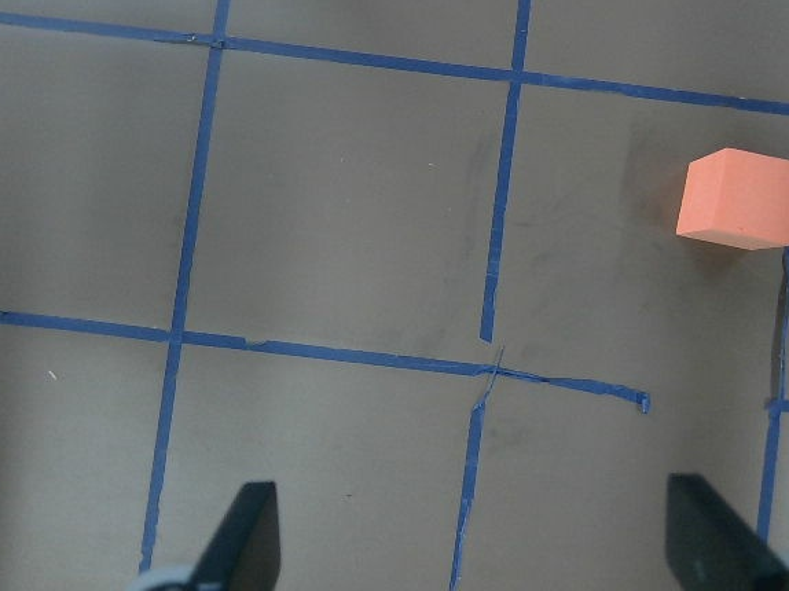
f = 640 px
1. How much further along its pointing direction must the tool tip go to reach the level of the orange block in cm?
30.4 cm
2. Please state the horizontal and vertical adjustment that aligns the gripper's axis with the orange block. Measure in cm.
right: 21.2 cm; up: 7.0 cm
